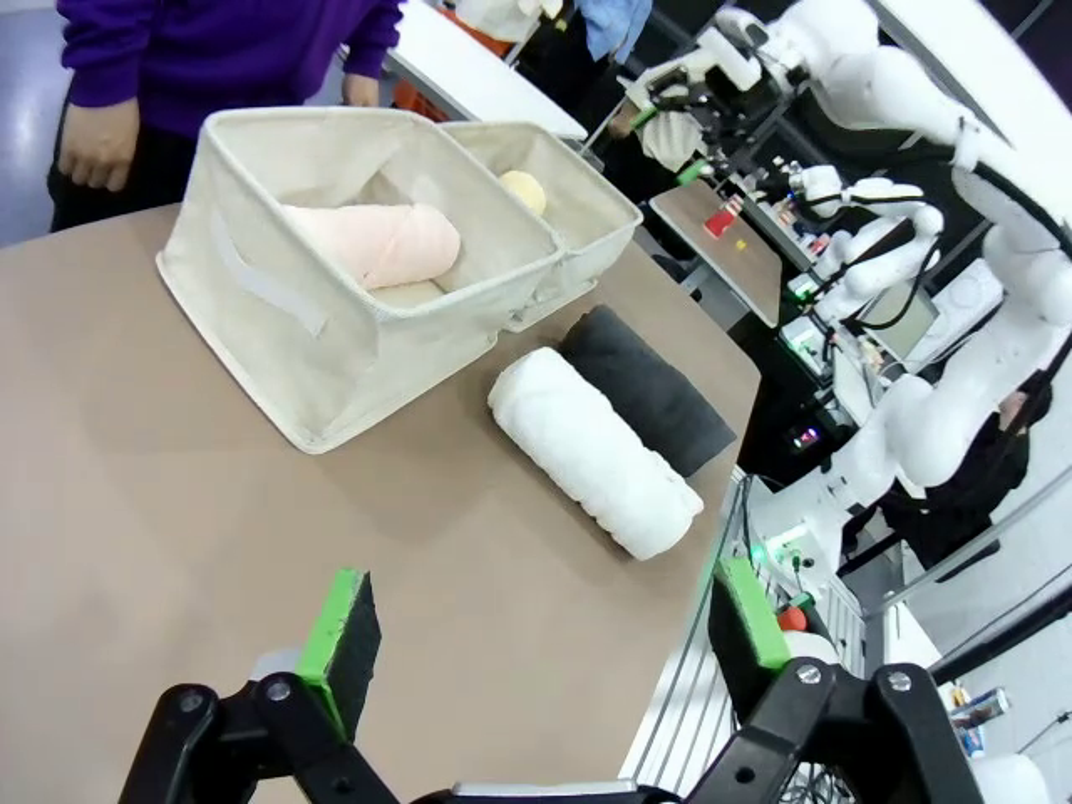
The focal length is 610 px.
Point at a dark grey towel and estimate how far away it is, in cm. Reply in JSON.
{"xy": [657, 401], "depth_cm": 64.1}
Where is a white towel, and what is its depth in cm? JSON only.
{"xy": [556, 417], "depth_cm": 50.5}
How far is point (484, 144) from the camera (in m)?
0.73
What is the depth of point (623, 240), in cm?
76.8
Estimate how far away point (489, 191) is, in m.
0.57
